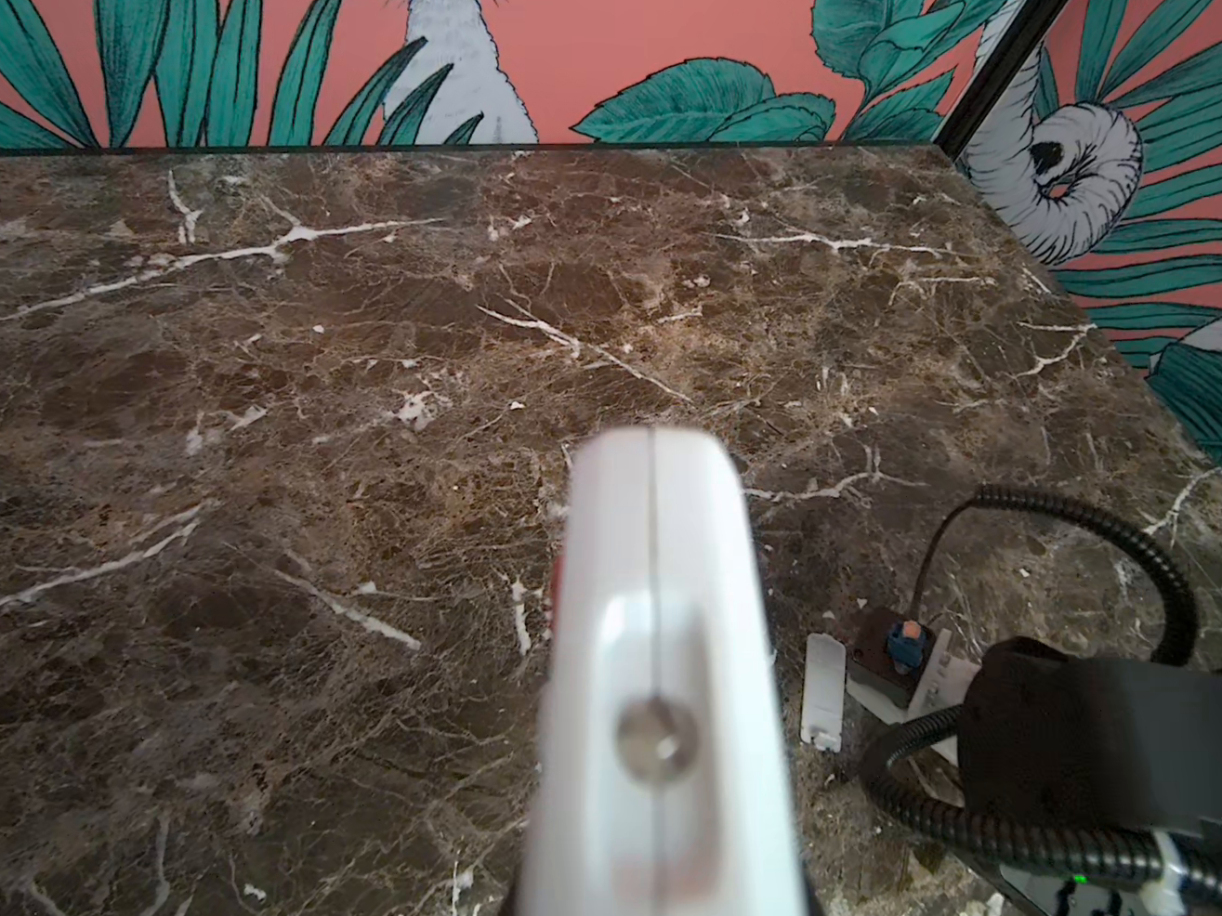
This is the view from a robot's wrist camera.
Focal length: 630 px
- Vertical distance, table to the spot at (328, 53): 5.2 cm
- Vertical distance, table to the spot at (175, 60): 4.3 cm
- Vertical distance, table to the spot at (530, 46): 6.3 cm
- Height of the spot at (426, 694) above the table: 0.0 cm
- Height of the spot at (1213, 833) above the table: 21.5 cm
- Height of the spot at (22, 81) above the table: 2.7 cm
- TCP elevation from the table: 24.9 cm
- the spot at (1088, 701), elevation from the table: 20.9 cm
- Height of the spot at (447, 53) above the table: 5.4 cm
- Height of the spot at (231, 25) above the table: 6.7 cm
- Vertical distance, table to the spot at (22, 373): 0.0 cm
